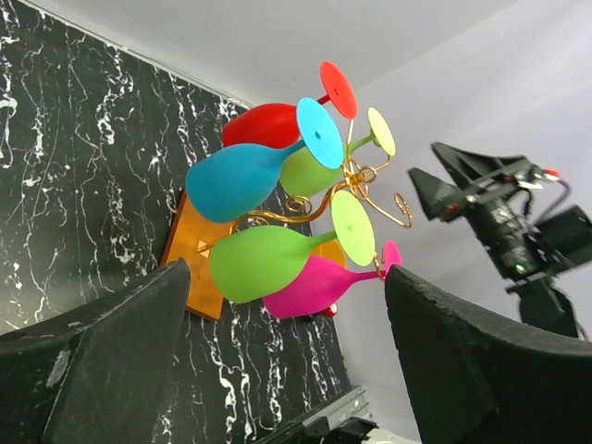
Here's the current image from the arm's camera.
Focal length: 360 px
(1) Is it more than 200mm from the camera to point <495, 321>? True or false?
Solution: false
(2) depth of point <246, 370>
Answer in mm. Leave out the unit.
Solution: 626
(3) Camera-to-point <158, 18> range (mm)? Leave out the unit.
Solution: 638
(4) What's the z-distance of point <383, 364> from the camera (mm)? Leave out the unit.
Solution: 863
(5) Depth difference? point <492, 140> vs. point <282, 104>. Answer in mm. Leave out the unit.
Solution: 273
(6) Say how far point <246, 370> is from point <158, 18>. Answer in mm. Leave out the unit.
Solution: 641
